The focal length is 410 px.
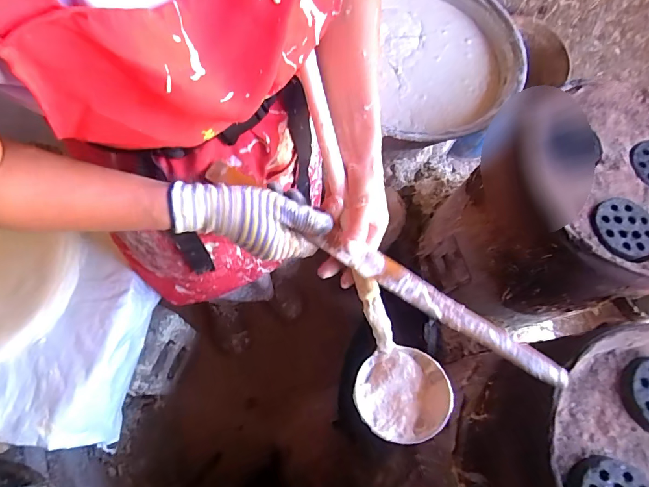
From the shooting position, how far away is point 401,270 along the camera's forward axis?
424 millimetres

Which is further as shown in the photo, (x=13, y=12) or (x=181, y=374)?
(x=181, y=374)

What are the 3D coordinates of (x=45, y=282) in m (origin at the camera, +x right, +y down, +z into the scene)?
(-0.475, 0.067, 0.664)

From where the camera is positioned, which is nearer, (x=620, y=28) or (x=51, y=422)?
(x=51, y=422)

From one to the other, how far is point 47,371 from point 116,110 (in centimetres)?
57.0

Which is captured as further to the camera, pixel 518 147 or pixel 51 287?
pixel 518 147

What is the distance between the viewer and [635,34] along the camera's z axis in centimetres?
153.0

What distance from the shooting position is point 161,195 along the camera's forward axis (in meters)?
0.372

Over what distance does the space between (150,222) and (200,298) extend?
46.0cm

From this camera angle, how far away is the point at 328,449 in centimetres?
122.4

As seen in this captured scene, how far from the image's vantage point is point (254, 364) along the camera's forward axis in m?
1.272

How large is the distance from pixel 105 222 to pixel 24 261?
1.483 ft

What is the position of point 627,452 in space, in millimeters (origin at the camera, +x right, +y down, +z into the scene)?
(422, 292, 591)

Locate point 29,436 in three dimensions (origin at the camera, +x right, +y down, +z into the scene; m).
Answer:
(-0.458, 0.298, 0.605)

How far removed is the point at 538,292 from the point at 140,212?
2.511ft

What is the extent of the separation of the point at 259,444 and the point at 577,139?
1117 millimetres

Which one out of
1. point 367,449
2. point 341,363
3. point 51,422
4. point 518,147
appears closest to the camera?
point 51,422

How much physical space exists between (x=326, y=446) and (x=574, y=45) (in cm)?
169.2

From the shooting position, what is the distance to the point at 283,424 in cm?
123.9

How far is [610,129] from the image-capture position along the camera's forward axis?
0.822 m

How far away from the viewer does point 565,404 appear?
59.1 cm

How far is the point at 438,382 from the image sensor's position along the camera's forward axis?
433 mm

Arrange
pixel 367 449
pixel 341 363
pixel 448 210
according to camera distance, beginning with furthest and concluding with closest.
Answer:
pixel 341 363, pixel 367 449, pixel 448 210
